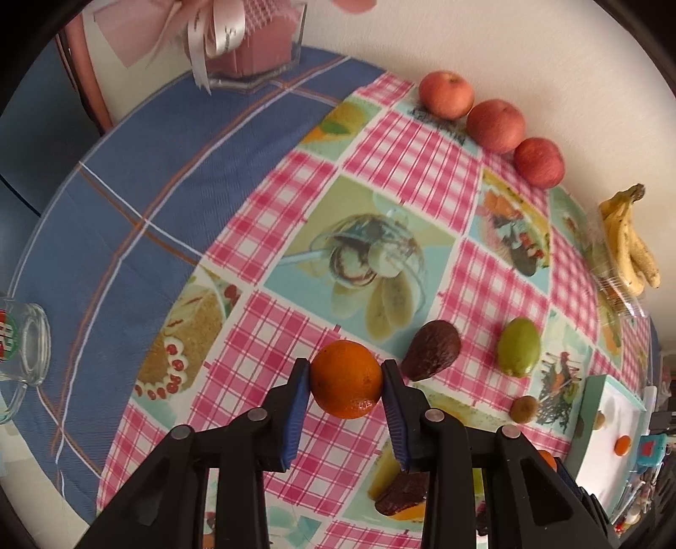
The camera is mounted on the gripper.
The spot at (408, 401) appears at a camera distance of 0.08 m.
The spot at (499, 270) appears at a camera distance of 0.20 m.
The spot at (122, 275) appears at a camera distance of 0.15 m.
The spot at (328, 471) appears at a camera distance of 0.14 m.
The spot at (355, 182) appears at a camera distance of 0.20 m.
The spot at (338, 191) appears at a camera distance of 0.20 m.
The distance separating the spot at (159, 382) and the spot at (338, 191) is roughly 0.20 m.
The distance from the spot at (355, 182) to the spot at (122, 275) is 0.21 m.
